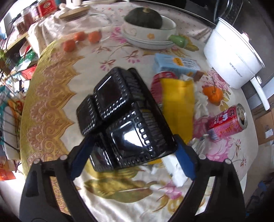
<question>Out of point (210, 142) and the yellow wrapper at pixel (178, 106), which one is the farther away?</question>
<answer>Point (210, 142).</answer>
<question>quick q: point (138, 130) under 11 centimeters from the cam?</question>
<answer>Yes.</answer>
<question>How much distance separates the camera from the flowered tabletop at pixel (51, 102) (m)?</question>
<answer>About 0.177 meters.</answer>
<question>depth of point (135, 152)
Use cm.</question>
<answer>About 9.1 centimeters.</answer>
